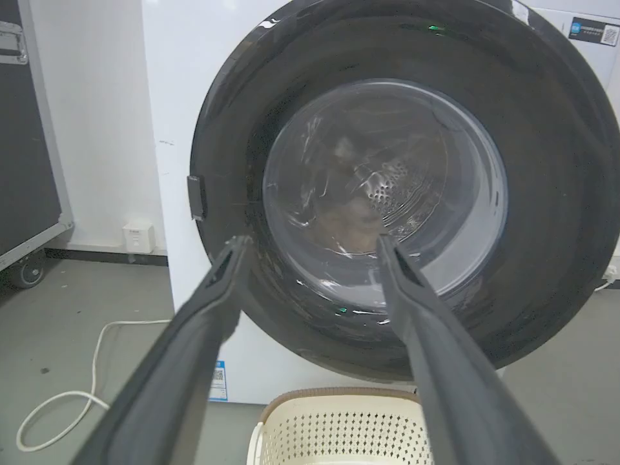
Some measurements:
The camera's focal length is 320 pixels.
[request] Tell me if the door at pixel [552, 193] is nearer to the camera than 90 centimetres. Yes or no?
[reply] yes
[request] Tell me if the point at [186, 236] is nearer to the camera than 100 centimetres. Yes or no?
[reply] yes
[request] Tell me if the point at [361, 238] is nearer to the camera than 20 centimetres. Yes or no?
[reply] no
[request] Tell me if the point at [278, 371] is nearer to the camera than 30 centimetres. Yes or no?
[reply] no
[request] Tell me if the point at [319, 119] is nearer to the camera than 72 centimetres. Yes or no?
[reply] yes
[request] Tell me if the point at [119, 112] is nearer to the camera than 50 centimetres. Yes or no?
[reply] no
